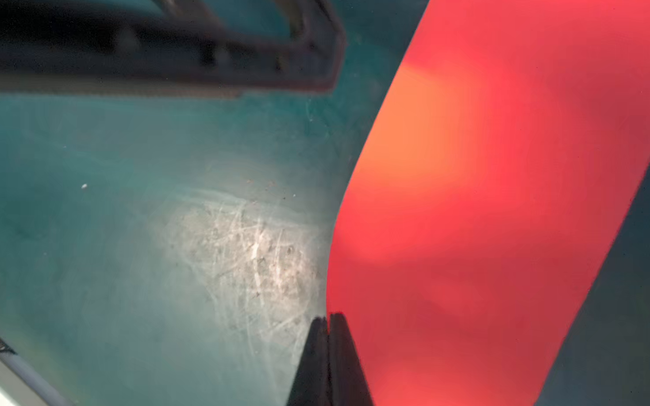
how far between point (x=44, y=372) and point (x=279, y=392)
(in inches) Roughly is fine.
5
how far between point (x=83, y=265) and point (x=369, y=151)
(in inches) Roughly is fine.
6
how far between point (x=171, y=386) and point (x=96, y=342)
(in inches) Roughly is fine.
2
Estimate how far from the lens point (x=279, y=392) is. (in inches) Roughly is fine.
6
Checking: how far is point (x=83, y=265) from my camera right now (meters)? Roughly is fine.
0.16
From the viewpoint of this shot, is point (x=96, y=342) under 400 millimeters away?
Yes.
